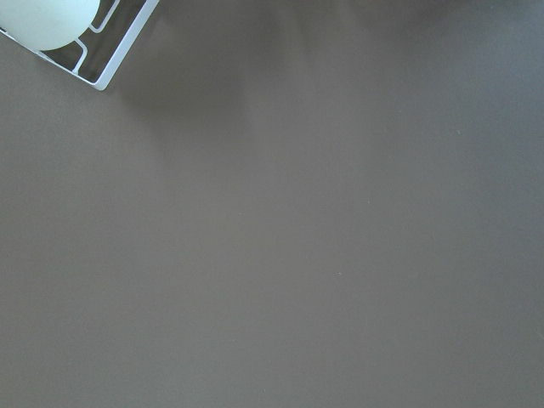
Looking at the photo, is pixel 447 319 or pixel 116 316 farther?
pixel 116 316

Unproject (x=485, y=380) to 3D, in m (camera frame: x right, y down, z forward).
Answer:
(0.169, 0.138, 0.311)

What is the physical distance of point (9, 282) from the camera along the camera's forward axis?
35.0 centimetres

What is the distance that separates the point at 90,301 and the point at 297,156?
0.717ft

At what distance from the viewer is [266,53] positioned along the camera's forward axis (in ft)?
1.157

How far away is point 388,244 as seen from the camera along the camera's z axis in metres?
0.329

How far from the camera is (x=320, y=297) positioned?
0.329 metres

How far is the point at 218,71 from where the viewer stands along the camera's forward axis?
354 millimetres

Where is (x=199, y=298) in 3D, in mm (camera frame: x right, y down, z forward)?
(-62, 79, 336)

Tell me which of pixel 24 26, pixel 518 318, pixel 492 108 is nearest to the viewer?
pixel 24 26

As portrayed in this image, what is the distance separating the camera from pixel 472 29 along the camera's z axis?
341mm

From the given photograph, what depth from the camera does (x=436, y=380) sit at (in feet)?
1.032

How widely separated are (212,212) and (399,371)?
20.1cm

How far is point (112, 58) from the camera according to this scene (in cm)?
35.6

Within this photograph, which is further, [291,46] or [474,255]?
[291,46]

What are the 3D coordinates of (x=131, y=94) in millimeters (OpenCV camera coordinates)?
(-128, -101, 358)

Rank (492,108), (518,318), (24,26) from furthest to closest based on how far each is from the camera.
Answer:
(492,108)
(518,318)
(24,26)

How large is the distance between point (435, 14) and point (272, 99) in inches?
6.33

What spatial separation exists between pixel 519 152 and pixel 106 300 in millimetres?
371

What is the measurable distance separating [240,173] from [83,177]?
0.141 meters

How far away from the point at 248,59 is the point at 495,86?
21.3cm

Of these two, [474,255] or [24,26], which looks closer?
[24,26]

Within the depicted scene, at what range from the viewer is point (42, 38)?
0.268 meters
